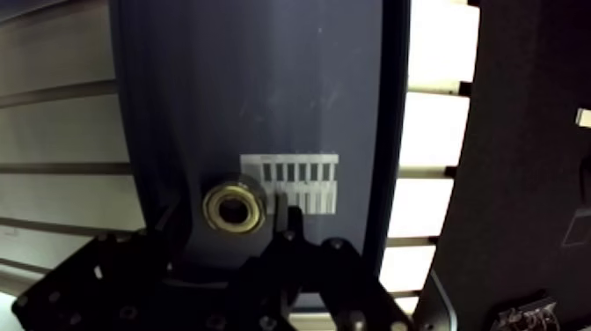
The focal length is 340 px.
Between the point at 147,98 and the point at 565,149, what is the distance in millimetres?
1690

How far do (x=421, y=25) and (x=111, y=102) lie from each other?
0.169 m

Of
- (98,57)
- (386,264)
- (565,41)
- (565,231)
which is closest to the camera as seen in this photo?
(98,57)

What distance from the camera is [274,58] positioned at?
5.89 inches

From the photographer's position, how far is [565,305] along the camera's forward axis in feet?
5.563

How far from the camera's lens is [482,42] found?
1.005 meters

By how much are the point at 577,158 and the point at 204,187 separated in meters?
1.763

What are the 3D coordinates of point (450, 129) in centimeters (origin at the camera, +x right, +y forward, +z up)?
(8.8, 17.1, 2.5)

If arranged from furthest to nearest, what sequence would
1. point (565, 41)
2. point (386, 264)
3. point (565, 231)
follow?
point (565, 231) → point (565, 41) → point (386, 264)

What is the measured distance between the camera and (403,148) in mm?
176

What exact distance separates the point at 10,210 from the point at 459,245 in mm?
1579

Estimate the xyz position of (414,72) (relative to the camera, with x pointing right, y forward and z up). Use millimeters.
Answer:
(62, 158, 52)

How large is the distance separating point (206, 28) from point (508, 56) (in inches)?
50.36

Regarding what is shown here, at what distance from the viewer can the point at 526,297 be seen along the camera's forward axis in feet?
5.248

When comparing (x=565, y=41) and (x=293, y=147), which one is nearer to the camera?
(x=293, y=147)

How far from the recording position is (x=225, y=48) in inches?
5.81

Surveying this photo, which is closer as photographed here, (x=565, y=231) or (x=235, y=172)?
(x=235, y=172)

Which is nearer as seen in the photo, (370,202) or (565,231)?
(370,202)

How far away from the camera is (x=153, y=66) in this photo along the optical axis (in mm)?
150

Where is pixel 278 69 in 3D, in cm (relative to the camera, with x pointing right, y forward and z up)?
(-0.6, 15.2, 4.9)

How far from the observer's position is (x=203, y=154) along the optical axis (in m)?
0.171

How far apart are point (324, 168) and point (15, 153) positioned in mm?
212

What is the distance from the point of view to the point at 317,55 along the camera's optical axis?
14.9 cm
